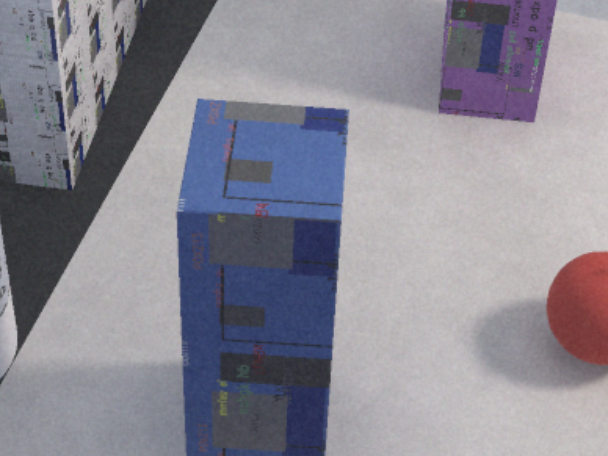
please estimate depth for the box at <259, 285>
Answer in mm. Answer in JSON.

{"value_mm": 642}

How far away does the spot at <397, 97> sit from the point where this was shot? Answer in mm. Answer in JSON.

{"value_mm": 956}

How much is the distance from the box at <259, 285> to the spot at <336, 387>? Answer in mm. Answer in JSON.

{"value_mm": 159}

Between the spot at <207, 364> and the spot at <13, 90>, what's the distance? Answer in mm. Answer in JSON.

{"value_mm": 239}

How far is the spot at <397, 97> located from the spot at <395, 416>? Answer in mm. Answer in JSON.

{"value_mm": 260}

